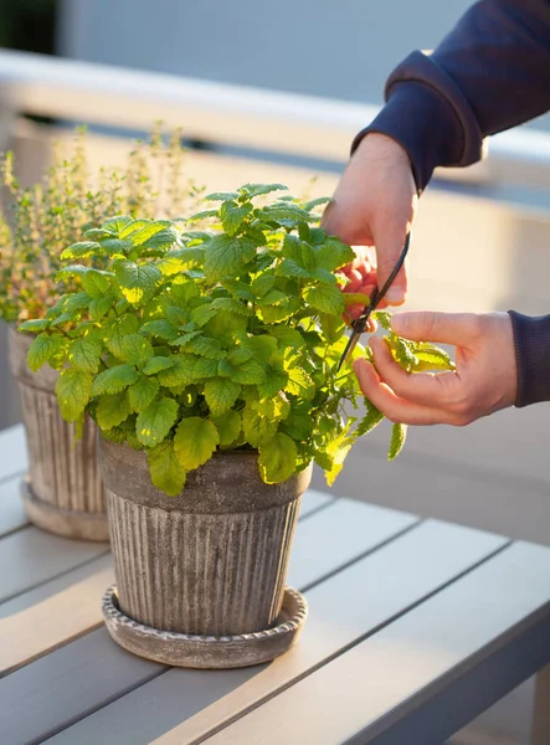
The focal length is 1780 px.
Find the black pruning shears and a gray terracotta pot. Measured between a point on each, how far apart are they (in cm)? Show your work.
Black pruning shears: at (371, 307), depth ≈ 156.7 cm
Gray terracotta pot: at (56, 457), depth ≈ 174.8 cm
Difference in the image plane ≈ 33.0 cm
Depth difference = 174.8 - 156.7 = 18.1 cm
Total distance = sqrt(difference in the image plane^2 + depth difference^2) = sqrt(33.0^2 + 18.1^2) = 37.6 cm
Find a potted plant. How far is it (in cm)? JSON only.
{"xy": [211, 415], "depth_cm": 143.8}
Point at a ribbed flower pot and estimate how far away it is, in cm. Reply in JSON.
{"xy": [202, 560], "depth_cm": 149.3}
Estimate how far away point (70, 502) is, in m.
1.771
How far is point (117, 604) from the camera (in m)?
1.591
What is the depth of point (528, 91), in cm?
185.0
